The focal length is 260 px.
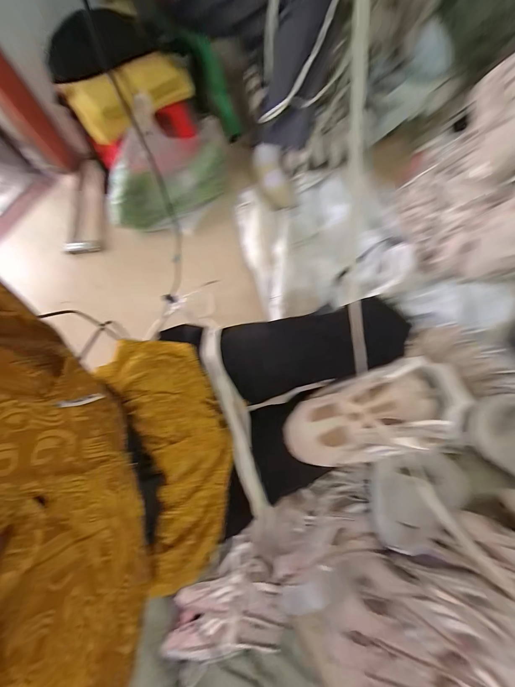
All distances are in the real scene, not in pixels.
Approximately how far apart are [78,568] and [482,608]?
0.552m

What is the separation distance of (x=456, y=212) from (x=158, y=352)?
28.27 inches

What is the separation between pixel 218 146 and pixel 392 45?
54.8cm

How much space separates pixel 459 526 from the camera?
0.473 m

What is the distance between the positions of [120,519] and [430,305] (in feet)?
2.935

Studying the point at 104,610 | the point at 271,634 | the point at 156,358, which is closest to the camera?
the point at 104,610

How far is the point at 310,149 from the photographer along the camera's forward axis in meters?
0.806

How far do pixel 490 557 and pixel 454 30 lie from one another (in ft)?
4.655

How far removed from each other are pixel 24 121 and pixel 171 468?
120.7 centimetres

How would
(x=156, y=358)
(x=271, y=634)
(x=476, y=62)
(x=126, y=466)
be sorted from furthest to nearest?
1. (x=476, y=62)
2. (x=271, y=634)
3. (x=156, y=358)
4. (x=126, y=466)

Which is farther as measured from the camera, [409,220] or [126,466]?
[409,220]

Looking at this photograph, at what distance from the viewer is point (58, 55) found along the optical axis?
71.4 cm

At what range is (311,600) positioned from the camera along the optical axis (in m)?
0.543

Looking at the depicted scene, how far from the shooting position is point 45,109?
77.9 centimetres

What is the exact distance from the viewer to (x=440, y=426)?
1.085ft

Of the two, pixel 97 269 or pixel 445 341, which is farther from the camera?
pixel 97 269

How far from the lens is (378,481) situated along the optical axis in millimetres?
577

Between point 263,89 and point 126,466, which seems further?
point 263,89

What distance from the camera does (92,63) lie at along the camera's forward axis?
2.316 feet

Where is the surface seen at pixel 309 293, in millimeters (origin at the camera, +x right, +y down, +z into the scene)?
(157, -151, 797)

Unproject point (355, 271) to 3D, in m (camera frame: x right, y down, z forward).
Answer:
(0.291, -0.211, 0.776)

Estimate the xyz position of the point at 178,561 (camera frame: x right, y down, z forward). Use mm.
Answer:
(-93, 259, 311)

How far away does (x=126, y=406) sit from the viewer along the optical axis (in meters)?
0.335
